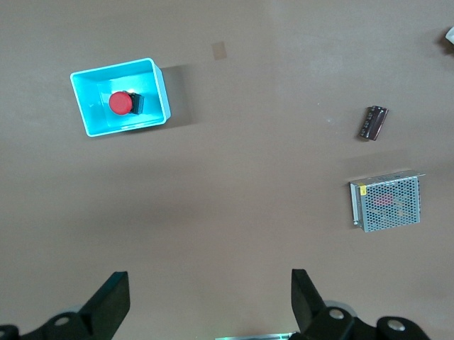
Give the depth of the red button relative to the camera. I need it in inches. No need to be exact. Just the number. 18
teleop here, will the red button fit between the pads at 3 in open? Yes
